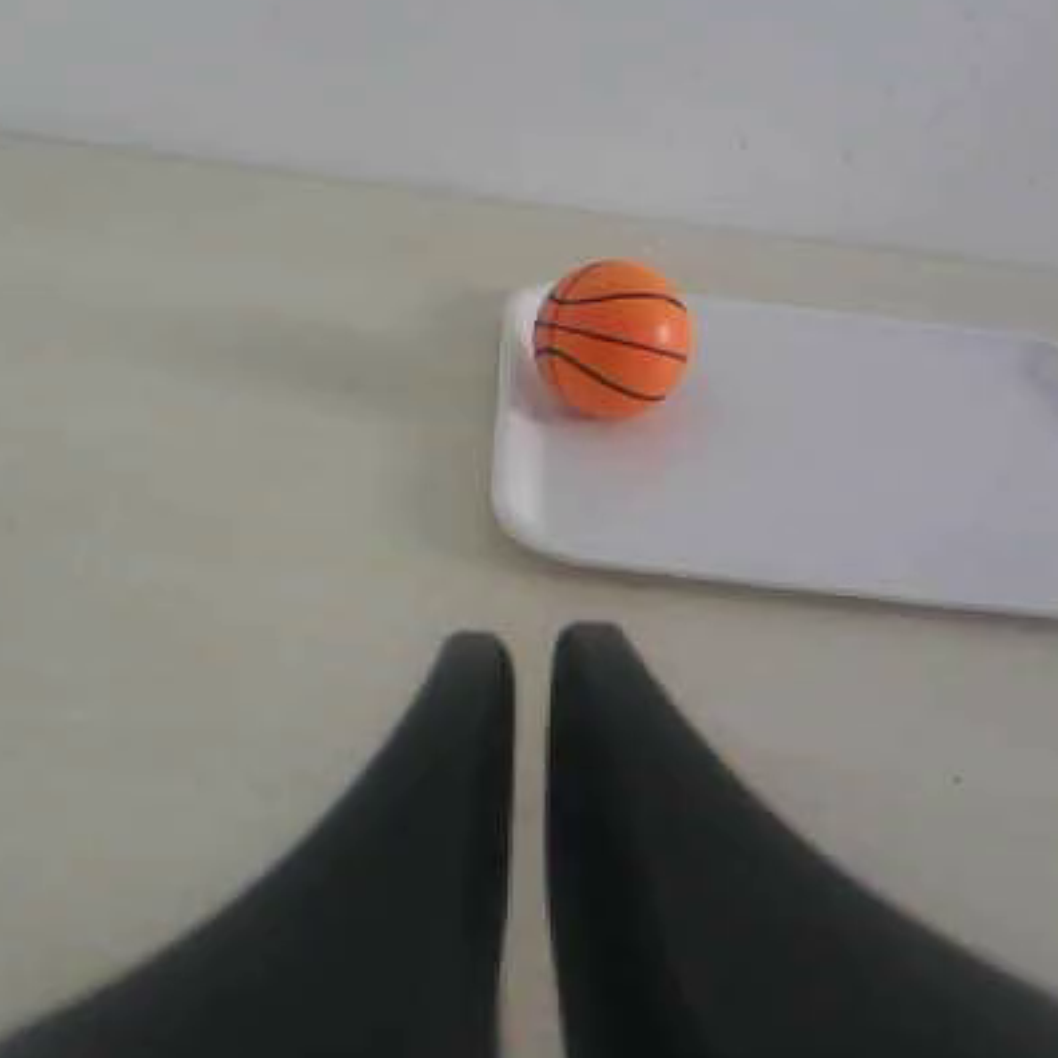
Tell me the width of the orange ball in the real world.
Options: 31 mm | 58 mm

58 mm

